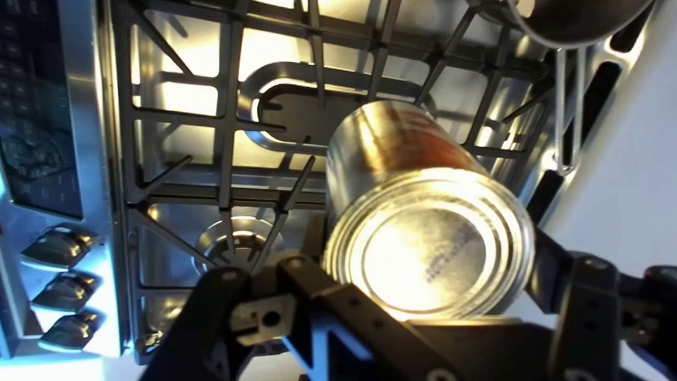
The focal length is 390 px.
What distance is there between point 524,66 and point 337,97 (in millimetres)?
230

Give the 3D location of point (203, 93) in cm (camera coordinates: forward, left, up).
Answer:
(45.6, 16.2, 11.5)

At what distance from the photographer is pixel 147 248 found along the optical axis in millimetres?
478

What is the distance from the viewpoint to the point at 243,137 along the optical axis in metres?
0.473

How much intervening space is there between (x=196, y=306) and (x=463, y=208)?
8.9 cm

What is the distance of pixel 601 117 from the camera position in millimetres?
496

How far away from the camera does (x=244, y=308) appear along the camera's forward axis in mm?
108

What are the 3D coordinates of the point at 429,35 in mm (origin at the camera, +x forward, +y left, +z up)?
(449, -102, 181)

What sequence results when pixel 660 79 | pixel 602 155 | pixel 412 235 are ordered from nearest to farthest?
pixel 412 235, pixel 660 79, pixel 602 155

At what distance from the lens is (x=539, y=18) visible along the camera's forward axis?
40.9 centimetres

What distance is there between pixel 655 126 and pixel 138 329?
2.352 feet

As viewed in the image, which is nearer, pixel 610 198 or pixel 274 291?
pixel 274 291

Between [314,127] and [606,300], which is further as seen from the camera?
[314,127]

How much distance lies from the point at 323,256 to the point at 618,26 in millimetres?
398

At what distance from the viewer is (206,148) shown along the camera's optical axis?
49.0 centimetres

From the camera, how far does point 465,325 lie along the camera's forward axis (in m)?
0.095

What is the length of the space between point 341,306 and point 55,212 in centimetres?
48.7

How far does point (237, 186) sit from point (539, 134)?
0.404 m

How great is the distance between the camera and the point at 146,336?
55.8 centimetres

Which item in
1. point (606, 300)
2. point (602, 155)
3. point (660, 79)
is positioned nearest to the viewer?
point (606, 300)

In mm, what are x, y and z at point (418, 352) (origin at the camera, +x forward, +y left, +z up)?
(75, -15, -31)

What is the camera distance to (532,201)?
0.571 meters

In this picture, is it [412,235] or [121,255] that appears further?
[121,255]
